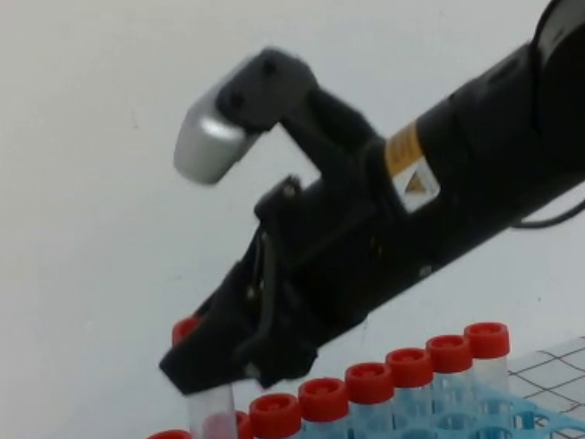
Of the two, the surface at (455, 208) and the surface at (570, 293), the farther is the surface at (570, 293).
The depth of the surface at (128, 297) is 0.682 m.
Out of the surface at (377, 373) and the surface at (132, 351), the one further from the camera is the surface at (132, 351).
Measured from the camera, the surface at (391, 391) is 0.569 m away.
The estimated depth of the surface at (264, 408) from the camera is 0.547 m.
